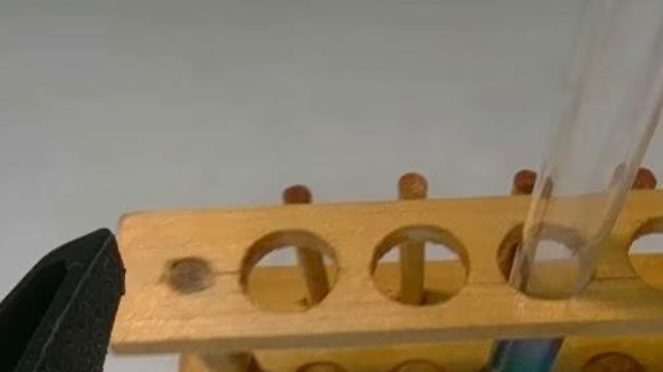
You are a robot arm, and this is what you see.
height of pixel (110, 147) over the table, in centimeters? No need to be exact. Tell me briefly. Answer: It's 0 cm up.
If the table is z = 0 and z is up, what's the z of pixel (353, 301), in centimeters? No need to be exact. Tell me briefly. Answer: Its height is 9 cm.
